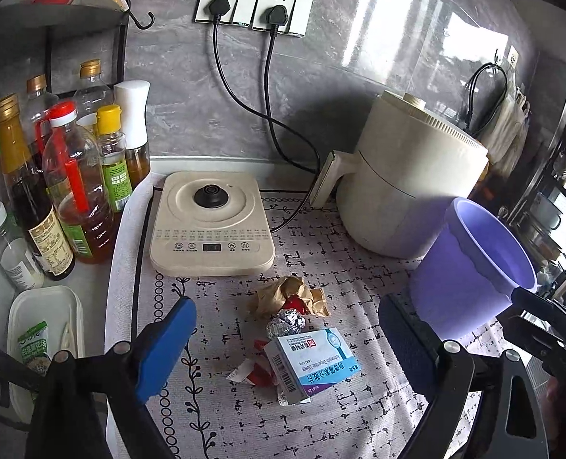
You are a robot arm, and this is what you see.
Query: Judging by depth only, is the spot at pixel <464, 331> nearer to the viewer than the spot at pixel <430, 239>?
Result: yes
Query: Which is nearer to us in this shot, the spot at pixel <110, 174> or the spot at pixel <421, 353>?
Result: spot at pixel <421, 353>
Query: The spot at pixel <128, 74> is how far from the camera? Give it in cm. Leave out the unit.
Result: 28
